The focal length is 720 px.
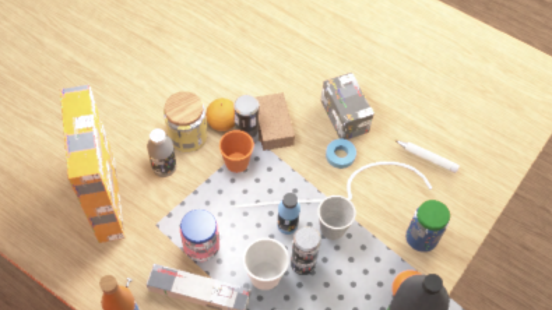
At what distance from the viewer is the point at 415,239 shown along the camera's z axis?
1.466m

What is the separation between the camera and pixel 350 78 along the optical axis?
1.631m

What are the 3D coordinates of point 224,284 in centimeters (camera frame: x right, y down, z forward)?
(-10.3, 25.8, 141.6)

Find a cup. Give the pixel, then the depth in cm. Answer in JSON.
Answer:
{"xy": [236, 150], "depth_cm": 160.2}

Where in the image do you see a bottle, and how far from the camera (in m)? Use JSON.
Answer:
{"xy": [120, 307], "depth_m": 1.261}

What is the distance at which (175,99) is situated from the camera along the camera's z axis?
153.6cm

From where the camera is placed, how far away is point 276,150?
162.1 centimetres

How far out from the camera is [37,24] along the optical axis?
1.790 metres

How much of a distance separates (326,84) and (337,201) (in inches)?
11.25

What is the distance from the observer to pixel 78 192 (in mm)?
1294

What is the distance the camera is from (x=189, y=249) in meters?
1.428

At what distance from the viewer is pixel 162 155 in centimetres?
150.0

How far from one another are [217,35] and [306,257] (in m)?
0.667

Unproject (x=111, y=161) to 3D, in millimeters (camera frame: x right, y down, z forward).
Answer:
(-349, 13, 1503)
